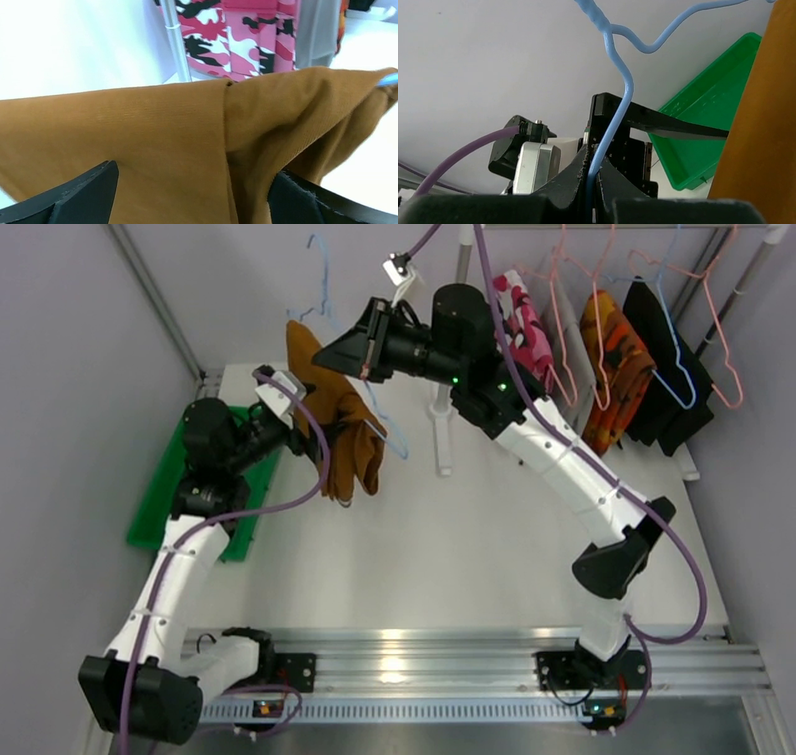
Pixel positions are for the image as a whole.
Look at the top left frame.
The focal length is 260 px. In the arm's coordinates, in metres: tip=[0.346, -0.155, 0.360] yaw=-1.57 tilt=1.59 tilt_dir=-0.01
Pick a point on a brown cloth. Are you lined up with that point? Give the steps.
Brown cloth: at (168, 167)
Going straight down, the gripper lands at: (187, 167)
Gap right in the image ≈ -0.004 m
Gap up in the image ≈ -0.010 m
Image right, in the arm's axes = (cos(yaw), sin(yaw)) = (cos(-1.57), sin(-1.57)) = (0.001, -1.000)
Image up, in the arm's axes = (-sin(yaw), cos(yaw)) = (1.000, 0.001)
Move = gap right × image right + gap up × image up = -0.004 × (0.001, -1.000) + (-0.010) × (1.000, 0.001) = (-0.010, 0.004) m
Target = tip + move = (0.346, -0.155) + (-0.010, 0.004) = (0.336, -0.151) m
Distance to move = √((-0.010)² + 0.004²) = 0.011 m
Lined up (within 0.02 m)? 0.011 < 0.02, so yes
